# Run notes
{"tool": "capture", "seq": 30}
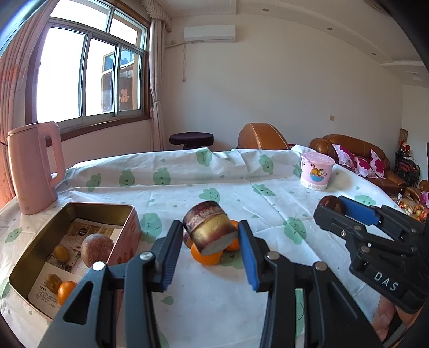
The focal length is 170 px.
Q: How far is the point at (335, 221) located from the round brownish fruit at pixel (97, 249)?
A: 23.9 cm
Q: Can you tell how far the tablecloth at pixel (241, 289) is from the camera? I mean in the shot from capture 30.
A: 15.4 cm
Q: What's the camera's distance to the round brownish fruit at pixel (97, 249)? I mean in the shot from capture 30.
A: 14.3 cm
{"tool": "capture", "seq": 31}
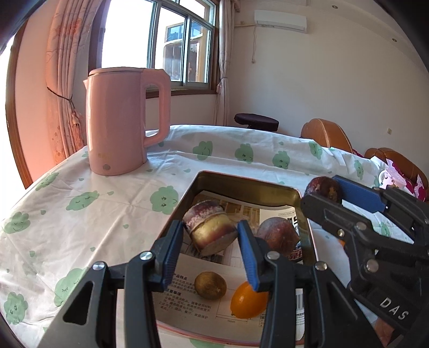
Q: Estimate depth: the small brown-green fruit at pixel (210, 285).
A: 11.8 cm
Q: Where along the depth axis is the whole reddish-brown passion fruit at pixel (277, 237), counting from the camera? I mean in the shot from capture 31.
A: 14.3 cm
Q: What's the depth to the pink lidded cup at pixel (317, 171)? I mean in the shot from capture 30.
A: 35.6 cm
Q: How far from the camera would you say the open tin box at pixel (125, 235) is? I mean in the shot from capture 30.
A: 17.7 cm
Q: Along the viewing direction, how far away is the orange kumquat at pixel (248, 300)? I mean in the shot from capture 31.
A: 10.3 cm
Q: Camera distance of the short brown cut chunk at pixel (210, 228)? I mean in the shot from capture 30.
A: 10.5 cm
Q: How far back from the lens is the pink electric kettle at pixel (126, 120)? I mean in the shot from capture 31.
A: 26.7 cm
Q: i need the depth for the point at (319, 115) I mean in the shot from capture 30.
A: 211.8 cm
